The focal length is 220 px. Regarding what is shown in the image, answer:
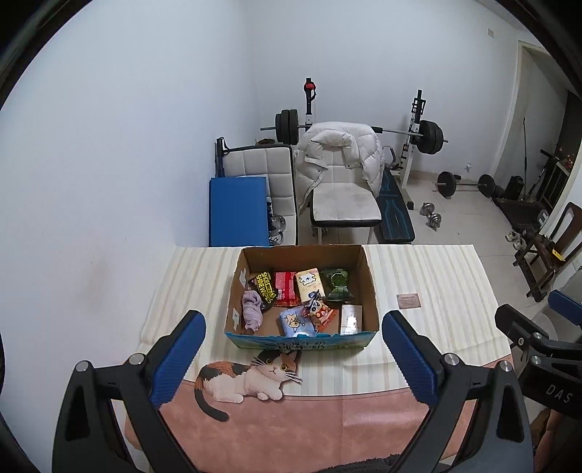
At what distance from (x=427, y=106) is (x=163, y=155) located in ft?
7.584

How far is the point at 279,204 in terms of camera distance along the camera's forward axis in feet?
4.063

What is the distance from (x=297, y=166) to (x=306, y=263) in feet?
3.165

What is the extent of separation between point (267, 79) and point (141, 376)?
2185 mm

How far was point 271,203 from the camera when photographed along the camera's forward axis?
1238mm

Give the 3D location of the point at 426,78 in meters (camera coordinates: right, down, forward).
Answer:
(1.273, -1.608, 1.369)

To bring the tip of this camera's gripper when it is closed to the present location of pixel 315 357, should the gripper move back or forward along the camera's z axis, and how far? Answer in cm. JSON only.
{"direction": "forward", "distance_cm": 36.1}

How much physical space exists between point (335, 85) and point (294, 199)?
132.0 cm

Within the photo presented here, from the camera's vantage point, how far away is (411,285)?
60.3 cm

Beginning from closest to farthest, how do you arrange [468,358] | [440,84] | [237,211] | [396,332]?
[396,332]
[468,358]
[237,211]
[440,84]

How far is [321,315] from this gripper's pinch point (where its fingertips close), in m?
0.411

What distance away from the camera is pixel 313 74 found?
60.73 inches

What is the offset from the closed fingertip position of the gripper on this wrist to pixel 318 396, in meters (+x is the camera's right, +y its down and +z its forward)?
(0.058, 0.310, 0.298)

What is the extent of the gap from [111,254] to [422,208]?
2.221 m

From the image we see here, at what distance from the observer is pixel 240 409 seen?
1.345 feet

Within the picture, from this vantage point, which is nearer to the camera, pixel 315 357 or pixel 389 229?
pixel 315 357

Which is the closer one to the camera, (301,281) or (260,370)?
(260,370)

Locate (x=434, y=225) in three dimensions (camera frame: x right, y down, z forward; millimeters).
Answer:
(1257, -189, 1693)

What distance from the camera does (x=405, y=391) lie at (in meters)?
0.406

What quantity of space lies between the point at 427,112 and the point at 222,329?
2.483 meters

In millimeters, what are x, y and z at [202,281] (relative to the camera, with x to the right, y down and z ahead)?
(-286, 109, 660)

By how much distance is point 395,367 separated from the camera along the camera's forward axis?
1.482 feet

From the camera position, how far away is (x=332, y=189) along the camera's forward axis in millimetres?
1432

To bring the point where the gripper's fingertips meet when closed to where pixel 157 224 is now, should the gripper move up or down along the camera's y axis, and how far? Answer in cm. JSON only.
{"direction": "up", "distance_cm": 10.9}

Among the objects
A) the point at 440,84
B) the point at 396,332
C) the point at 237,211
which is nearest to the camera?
the point at 396,332

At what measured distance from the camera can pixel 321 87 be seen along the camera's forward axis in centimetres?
162.9
